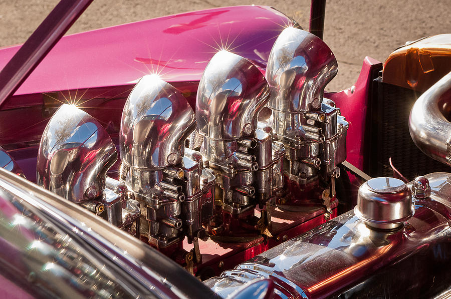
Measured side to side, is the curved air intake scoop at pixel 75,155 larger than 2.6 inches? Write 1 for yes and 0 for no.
1
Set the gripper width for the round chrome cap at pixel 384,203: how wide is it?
Side to side, the width of the round chrome cap at pixel 384,203 is about 3 inches.
